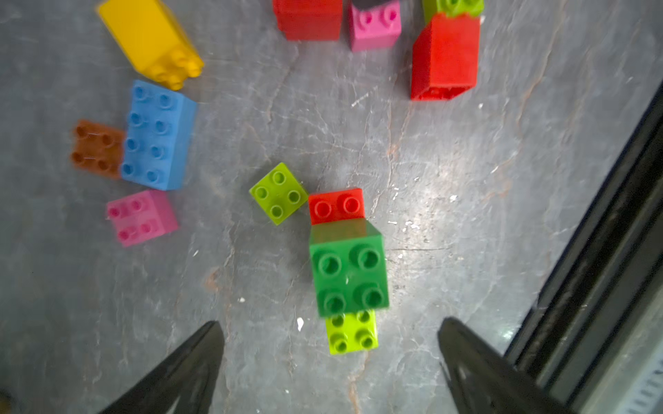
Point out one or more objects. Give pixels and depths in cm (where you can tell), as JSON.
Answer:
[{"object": "table", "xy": [466, 215], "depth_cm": 19.8}, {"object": "orange brick", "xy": [97, 148], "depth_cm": 15.9}, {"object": "lime brick", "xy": [451, 5]}, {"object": "red brick", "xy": [309, 17], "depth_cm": 14.7}]

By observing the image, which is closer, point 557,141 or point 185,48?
point 185,48

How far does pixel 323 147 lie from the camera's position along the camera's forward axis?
0.18 m

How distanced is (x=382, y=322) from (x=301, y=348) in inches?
2.98

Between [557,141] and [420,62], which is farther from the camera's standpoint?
[557,141]

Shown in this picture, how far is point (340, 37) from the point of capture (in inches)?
6.83

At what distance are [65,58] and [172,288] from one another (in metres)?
0.18

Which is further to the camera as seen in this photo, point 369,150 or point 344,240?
point 369,150

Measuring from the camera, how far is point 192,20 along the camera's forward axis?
168mm

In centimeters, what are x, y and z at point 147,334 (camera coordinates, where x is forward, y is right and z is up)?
(20.1, -15.7, -10.3)

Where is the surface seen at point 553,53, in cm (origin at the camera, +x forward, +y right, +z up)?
(18.1, 17.5, 11.3)

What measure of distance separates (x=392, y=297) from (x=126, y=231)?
0.694 ft

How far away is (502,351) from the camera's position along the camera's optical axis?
0.716 feet

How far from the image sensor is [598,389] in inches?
8.82

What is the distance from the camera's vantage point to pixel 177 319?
0.20m

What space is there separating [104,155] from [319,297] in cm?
17.7

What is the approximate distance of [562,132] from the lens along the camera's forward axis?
0.19 meters

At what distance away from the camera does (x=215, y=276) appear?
196 millimetres
